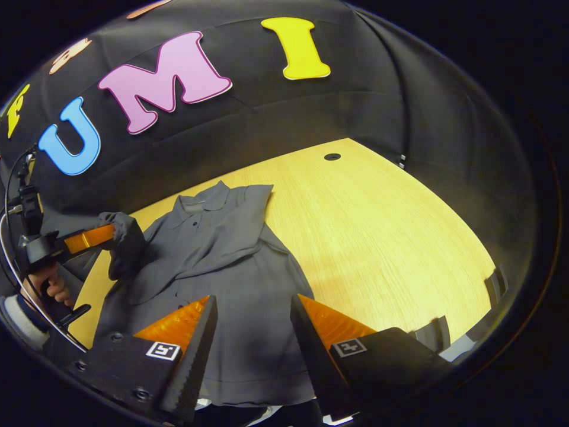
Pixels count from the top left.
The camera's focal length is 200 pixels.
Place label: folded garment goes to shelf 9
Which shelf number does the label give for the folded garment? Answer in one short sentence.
The label says the folded garment goes to shelf 9.

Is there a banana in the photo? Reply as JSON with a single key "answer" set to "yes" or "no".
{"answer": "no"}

In the actual world, the spot at pixel (244, 270) is how far from the desk at (392, 237), in millimeters? Leave out the unit.
276

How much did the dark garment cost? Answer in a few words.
Can't tell from the photo.

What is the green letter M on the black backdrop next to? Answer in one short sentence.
The letter M is pink or light purple, not green, and it is next to a blue U.

What's the spatial distance between the spot at pixel (285, 174) and the shirt at (237, 284), in millimeters? Leave out the unit.
395

